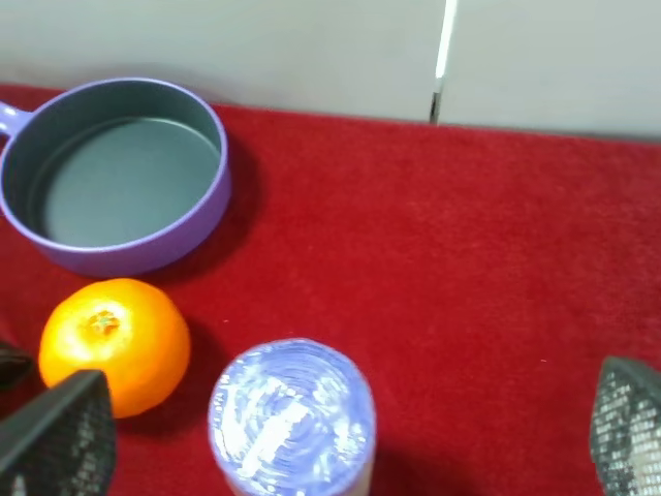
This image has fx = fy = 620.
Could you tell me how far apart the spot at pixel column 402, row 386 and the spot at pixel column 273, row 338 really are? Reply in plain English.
About 8 cm apart.
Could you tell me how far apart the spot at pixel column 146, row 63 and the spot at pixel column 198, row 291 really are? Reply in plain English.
About 19 cm apart.
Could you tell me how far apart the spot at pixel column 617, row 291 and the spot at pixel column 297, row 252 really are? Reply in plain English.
About 20 cm apart.
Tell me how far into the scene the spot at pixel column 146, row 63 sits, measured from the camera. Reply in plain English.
Looks like 46 cm.
